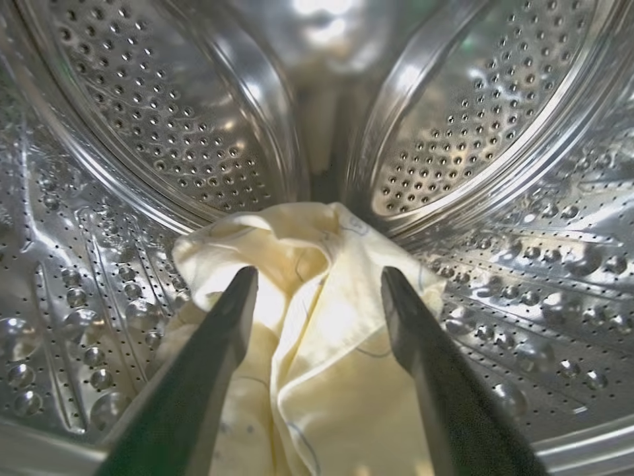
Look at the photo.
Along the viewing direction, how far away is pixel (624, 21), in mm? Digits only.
202
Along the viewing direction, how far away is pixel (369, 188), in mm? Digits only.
304
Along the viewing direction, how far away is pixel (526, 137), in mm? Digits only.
258
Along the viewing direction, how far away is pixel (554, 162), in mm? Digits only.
251
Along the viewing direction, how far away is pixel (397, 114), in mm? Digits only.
275
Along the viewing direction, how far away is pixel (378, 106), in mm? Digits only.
274
